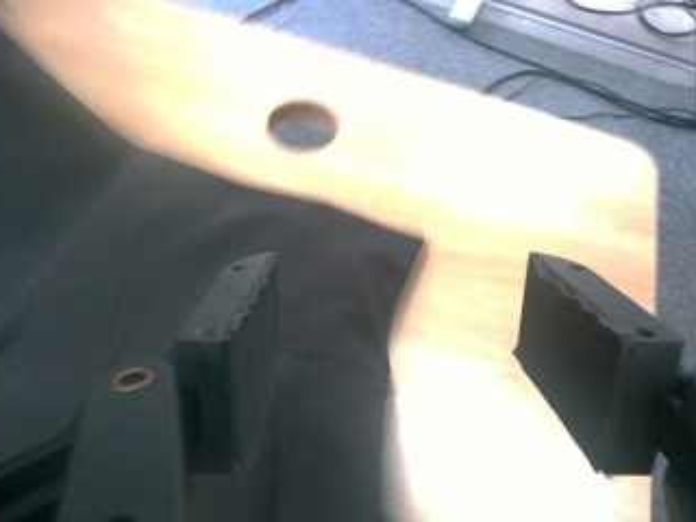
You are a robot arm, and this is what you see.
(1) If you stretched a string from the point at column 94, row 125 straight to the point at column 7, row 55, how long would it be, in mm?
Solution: 97 millimeters
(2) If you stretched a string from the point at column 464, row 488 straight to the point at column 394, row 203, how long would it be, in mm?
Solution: 170 millimeters
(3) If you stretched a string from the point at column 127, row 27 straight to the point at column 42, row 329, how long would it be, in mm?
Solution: 249 millimeters
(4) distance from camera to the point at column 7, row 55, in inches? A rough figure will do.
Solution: 13 inches
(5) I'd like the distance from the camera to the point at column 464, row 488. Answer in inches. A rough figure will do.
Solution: 9 inches
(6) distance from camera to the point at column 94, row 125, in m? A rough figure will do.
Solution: 0.32 meters
